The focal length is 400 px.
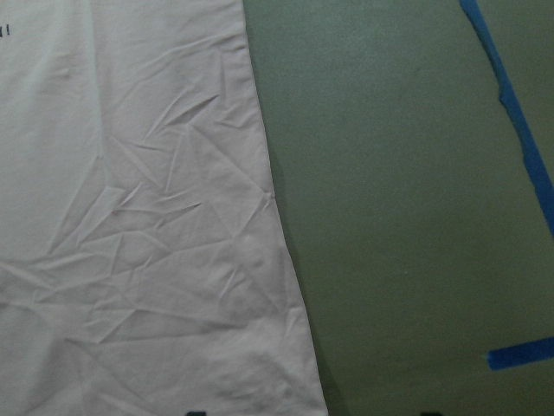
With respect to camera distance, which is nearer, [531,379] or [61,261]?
[531,379]

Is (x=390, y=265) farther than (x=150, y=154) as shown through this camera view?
No

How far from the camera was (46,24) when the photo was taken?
0.995ft

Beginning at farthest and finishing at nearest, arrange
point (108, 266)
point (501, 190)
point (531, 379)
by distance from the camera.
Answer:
point (108, 266), point (501, 190), point (531, 379)

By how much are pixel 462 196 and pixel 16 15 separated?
349 mm

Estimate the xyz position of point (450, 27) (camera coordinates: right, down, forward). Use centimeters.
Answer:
(11.0, -11.4, 25.4)

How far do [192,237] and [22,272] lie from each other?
12.0cm

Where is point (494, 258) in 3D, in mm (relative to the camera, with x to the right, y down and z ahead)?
(121, 29, 224)

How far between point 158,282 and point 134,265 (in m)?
0.020

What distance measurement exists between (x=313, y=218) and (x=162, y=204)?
0.326 feet

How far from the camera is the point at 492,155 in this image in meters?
0.235

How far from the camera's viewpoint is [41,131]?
0.287m

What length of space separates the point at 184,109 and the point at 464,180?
18.4 centimetres

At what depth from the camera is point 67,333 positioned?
0.835ft

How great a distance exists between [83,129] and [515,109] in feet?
0.925

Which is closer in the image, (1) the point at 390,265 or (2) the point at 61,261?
(1) the point at 390,265

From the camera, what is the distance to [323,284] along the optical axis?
23.6 centimetres

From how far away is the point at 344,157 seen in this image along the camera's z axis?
24.9 cm

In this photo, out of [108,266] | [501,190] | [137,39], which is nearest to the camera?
[501,190]

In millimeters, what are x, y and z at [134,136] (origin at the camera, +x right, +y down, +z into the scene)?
(-98, -48, 274)

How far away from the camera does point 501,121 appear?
238 mm

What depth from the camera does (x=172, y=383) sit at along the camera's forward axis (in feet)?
0.781

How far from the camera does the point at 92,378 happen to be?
9.71 inches
